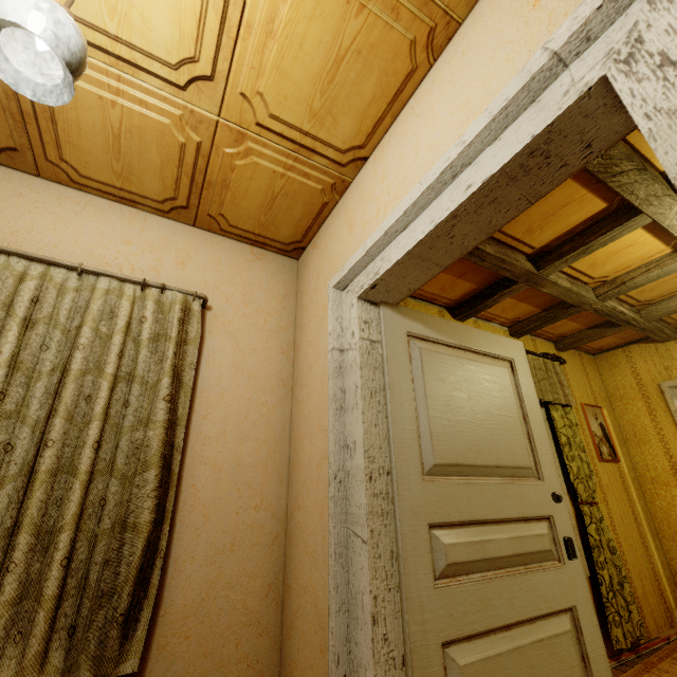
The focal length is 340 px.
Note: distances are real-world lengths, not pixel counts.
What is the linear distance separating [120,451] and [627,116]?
2.21 m

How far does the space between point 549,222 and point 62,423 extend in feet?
9.97

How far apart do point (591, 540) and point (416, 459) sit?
2721mm

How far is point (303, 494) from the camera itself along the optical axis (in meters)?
1.78

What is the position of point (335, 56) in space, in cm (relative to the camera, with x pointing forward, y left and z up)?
(144, 1, 120)

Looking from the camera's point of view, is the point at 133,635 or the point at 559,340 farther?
the point at 559,340

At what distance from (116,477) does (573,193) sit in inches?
117

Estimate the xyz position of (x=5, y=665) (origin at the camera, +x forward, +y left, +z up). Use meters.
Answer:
(1.18, 1.16, -1.14)

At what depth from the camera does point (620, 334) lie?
4004mm

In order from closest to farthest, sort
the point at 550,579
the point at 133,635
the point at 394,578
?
the point at 394,578 → the point at 133,635 → the point at 550,579

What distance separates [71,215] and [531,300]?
3673 millimetres

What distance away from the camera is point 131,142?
1766mm

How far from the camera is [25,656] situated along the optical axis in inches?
47.3

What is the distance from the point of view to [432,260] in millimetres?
1412

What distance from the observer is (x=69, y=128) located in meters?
1.70

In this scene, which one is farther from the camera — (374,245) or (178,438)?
(178,438)

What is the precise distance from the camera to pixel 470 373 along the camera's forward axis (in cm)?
181

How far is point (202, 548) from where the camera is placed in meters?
1.66

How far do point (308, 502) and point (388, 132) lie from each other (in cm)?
192

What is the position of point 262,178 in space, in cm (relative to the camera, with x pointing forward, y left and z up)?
(198, 44, 94)

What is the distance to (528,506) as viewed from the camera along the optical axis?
5.39ft

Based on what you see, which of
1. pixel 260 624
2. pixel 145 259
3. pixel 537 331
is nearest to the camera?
pixel 260 624

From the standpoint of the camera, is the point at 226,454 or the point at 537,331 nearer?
the point at 226,454
